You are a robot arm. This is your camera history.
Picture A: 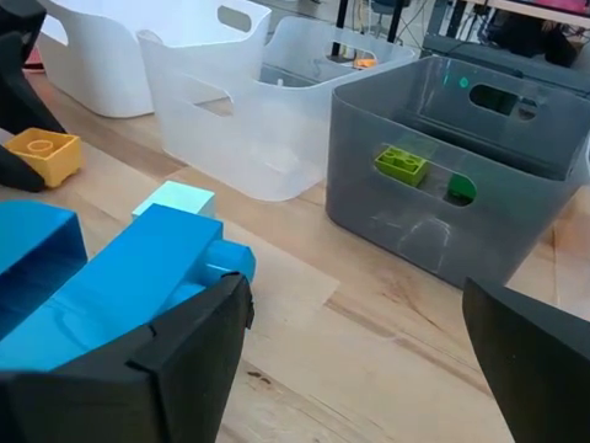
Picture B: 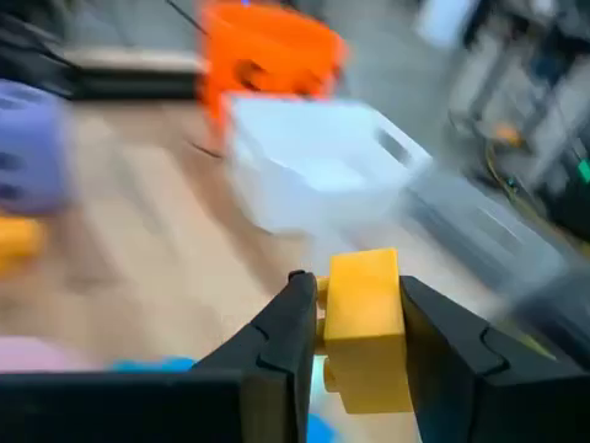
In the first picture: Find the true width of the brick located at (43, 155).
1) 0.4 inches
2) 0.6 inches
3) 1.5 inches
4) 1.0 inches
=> 3) 1.5 inches
